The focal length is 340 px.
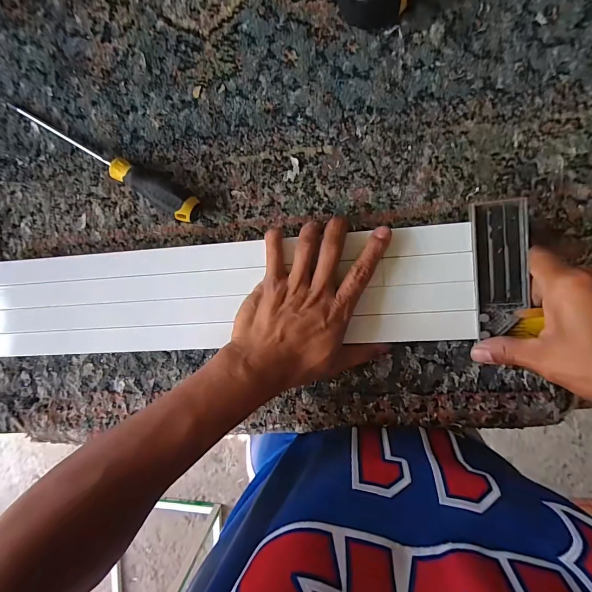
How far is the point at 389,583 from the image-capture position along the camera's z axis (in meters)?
0.208

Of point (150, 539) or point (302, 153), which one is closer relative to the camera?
point (302, 153)

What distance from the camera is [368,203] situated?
32.8 centimetres

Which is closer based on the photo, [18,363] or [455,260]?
[455,260]

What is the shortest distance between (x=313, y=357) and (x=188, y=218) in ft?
0.579

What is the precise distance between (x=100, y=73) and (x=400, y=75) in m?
0.305

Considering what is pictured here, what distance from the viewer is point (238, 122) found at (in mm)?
333

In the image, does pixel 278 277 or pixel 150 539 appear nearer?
pixel 278 277

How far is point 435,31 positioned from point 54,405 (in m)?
0.541

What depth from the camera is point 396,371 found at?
33.8 centimetres

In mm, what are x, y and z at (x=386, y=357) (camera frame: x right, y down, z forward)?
(86, 58, 339)

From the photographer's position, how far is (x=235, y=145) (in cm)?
33.5

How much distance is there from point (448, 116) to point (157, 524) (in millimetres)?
1735

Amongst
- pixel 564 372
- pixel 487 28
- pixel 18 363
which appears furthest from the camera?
pixel 18 363

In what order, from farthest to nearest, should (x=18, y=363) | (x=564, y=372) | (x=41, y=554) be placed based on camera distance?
(x=18, y=363) → (x=564, y=372) → (x=41, y=554)

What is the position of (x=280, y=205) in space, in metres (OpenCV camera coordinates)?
(-0.016, -0.091, 0.337)

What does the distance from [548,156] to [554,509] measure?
10.97 inches

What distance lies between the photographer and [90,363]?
0.373 meters

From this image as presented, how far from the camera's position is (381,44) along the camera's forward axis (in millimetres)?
313

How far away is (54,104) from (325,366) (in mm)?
391

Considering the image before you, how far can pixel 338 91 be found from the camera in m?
0.321

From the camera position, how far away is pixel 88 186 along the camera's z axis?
1.161 ft

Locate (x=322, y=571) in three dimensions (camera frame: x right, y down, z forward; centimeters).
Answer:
(1.4, 15.5, 20.3)
